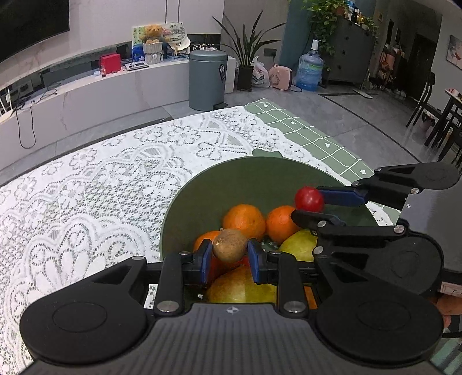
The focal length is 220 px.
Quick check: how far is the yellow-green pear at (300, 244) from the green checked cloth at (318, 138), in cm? 32 cm.
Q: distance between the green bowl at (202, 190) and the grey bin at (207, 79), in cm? 125 cm.
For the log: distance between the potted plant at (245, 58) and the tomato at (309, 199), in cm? 177 cm.
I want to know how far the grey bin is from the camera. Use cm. 122 cm.
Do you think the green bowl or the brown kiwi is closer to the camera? The brown kiwi.
